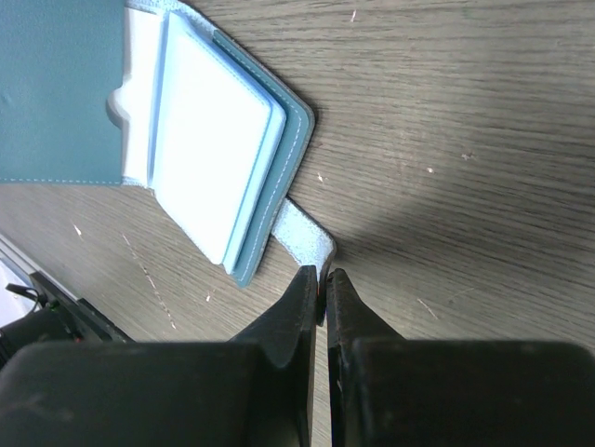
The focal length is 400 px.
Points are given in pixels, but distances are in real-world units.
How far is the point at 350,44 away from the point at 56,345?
11.5cm

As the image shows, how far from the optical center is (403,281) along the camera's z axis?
0.143m

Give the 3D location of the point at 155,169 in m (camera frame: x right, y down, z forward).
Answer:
(-0.072, -0.027, 0.212)

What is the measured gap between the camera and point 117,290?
1.194ft

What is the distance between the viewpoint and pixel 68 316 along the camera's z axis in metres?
0.473

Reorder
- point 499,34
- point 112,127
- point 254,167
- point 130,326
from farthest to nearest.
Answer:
1. point 130,326
2. point 112,127
3. point 254,167
4. point 499,34

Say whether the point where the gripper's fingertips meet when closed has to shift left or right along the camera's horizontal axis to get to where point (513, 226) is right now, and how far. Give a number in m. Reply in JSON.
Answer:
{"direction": "right", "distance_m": 0.052}

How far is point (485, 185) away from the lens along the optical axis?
0.110 metres

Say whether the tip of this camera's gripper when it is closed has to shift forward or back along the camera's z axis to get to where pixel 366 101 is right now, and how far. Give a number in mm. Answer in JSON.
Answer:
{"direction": "back", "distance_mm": 22}

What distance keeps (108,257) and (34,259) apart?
265 millimetres

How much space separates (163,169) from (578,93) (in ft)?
0.583

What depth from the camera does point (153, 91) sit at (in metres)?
0.183

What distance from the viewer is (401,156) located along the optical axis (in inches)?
4.94

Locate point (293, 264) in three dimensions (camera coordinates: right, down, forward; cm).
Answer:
(-0.1, 1.8, 18.3)

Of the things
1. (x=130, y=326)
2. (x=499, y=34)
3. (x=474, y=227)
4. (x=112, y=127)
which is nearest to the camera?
(x=499, y=34)

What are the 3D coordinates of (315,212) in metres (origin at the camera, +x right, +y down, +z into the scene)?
(0.008, -0.004, 0.161)

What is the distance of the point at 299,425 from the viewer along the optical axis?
64 mm

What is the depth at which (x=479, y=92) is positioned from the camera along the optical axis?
0.336ft

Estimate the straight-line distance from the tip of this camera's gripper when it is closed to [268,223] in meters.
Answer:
0.039

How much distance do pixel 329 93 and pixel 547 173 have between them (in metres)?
0.072

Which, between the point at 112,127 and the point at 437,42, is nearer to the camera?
the point at 437,42

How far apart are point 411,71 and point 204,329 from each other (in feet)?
0.721

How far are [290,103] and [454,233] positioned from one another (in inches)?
2.79

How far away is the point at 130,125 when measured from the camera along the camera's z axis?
0.194 m

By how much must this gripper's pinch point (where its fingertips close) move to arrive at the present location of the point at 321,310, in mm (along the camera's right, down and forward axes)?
(-3, 2, -49)

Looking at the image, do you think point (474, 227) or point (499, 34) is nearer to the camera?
point (499, 34)

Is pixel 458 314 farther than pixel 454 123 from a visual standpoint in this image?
Yes
